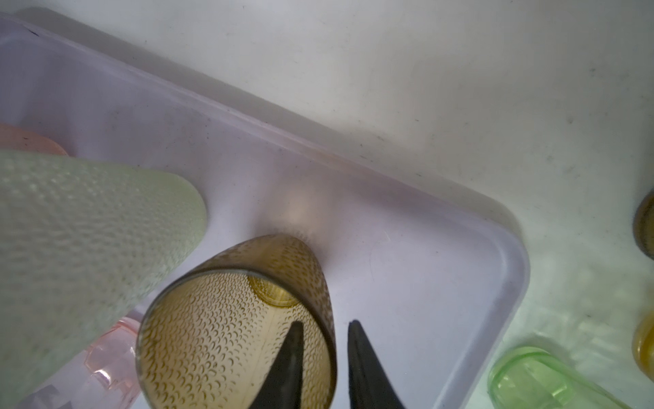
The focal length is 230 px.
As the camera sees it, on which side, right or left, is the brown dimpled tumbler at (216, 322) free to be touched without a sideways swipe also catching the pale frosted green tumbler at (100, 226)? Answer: right
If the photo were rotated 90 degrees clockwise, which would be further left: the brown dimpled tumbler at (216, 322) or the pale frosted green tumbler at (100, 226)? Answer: the brown dimpled tumbler
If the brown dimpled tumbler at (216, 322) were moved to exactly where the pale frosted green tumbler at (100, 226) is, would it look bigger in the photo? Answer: yes
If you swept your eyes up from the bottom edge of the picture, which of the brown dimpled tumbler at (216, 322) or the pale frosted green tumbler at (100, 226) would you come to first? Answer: the brown dimpled tumbler
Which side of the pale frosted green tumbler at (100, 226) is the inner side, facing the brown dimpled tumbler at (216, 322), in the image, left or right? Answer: right
